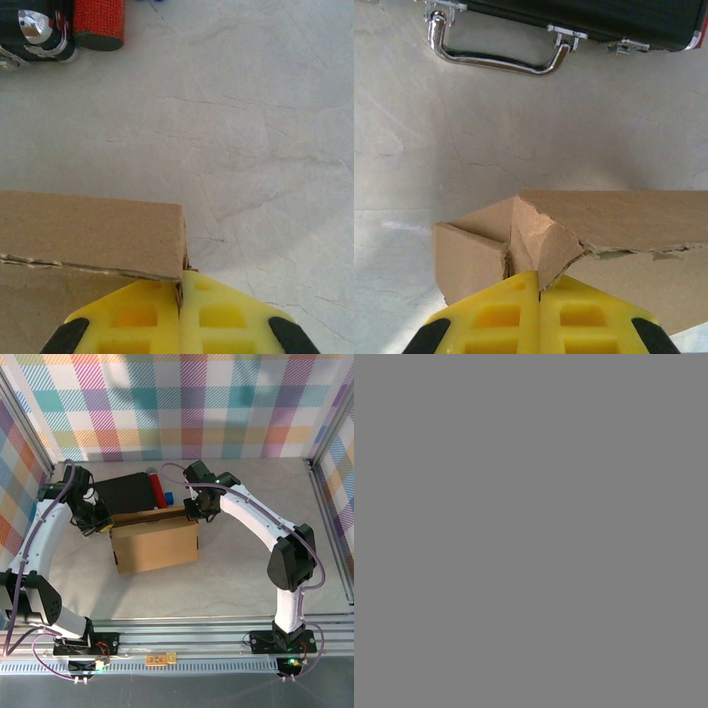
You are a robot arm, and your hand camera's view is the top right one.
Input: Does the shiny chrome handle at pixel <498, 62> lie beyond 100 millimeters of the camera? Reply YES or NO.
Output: YES
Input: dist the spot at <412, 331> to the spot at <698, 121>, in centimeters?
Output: Somewhere around 39.8 centimeters.
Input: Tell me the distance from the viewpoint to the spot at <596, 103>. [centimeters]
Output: Roughly 28.6 centimeters.
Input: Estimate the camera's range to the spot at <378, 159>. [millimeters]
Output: I'd estimate 237 millimeters.
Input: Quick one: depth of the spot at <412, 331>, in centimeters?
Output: Roughly 30.3 centimeters.
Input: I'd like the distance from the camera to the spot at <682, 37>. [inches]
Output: Somewhere near 8.6 inches.
